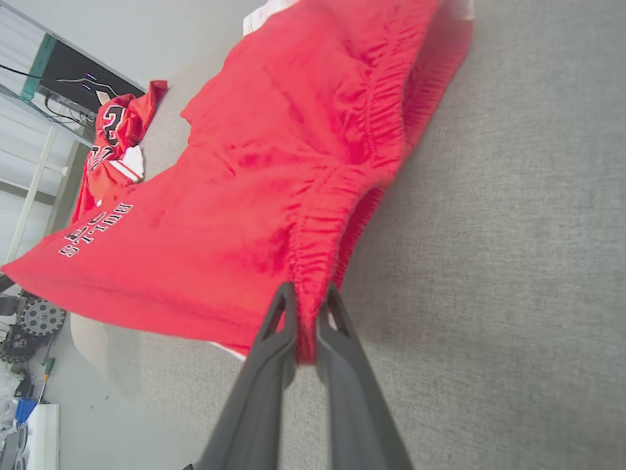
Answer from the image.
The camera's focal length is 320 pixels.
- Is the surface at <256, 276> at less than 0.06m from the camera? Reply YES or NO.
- NO
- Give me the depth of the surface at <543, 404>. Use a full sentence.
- The estimated depth of the surface at <543, 404> from the camera is 0.117m.
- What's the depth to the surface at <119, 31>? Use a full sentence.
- From the look of it, the surface at <119, 31> is 0.776m from the camera.
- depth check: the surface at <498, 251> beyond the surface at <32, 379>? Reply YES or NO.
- NO
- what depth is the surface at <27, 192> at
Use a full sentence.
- The camera is separated from the surface at <27, 192> by 1.926m.
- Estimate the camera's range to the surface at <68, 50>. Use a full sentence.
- The distance between the camera and the surface at <68, 50> comes out to 1.129m.
